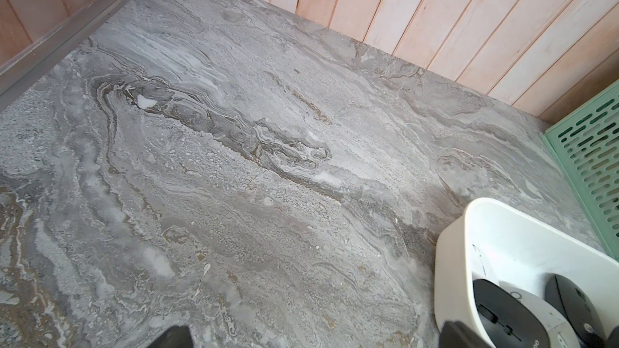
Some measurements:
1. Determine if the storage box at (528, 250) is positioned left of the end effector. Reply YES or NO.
NO
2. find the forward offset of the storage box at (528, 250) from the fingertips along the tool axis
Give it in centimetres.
around 18.5cm
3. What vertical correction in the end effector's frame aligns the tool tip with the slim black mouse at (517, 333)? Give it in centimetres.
down 12.2cm
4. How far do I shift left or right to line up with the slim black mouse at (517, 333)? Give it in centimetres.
right 17.3cm
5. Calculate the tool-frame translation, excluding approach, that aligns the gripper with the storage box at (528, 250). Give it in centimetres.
right 25.4cm, down 12.2cm
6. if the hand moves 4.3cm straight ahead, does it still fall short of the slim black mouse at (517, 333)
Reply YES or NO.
YES
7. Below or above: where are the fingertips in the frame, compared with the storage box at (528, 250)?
below
